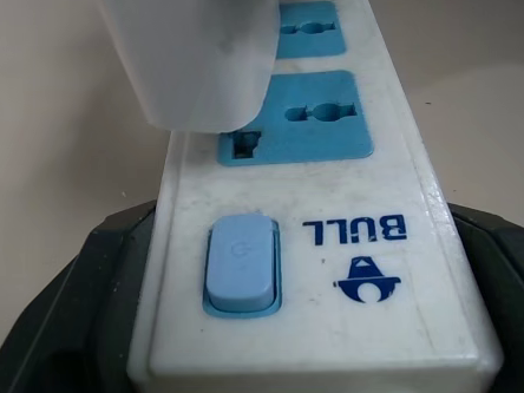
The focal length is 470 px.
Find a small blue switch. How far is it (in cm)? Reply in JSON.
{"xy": [243, 260], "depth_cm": 7.6}
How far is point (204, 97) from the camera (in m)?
0.076
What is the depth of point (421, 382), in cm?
6.8
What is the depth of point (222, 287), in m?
0.072
